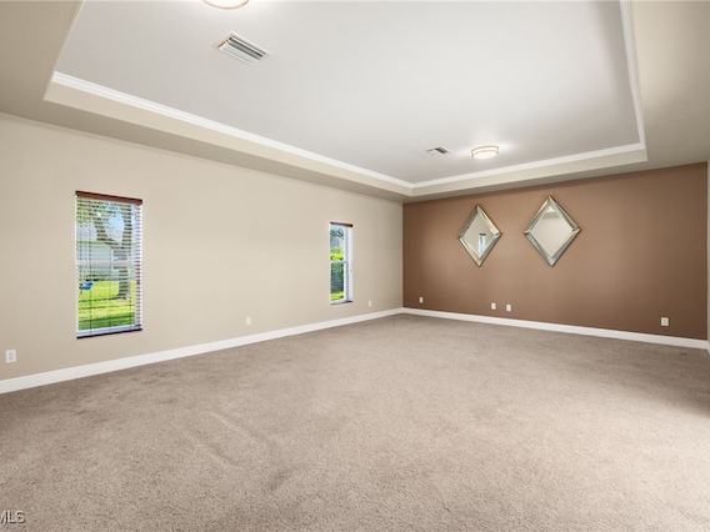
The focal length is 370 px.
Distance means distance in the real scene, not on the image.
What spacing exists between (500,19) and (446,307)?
595cm

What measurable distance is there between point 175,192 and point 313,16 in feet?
9.62

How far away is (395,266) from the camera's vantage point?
8.31 m

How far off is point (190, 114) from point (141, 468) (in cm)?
343

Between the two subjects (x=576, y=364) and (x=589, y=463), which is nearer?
(x=589, y=463)

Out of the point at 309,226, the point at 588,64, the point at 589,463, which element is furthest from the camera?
the point at 309,226

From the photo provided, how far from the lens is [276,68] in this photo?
9.94 ft

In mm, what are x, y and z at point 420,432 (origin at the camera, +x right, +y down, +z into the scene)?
(456, 1170, 2612)

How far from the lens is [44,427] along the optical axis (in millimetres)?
2562

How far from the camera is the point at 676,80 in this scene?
9.12 feet

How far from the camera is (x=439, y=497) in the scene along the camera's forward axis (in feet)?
6.19

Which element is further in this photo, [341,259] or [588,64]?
[341,259]

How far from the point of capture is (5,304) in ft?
10.7

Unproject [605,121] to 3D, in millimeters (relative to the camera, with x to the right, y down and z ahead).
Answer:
(2835, -1639, 4321)

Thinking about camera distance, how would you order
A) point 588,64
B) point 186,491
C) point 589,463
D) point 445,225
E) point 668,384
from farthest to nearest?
point 445,225, point 668,384, point 588,64, point 589,463, point 186,491

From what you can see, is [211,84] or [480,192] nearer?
[211,84]

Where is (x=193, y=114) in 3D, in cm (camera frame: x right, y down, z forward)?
(-177, -165, 394)

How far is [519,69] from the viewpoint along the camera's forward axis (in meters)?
3.13

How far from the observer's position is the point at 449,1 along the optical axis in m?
2.31

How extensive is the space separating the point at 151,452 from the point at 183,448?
0.18 m

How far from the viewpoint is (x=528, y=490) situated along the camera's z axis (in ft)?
6.47

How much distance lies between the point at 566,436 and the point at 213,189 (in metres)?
4.61

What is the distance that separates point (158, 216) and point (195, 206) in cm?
50
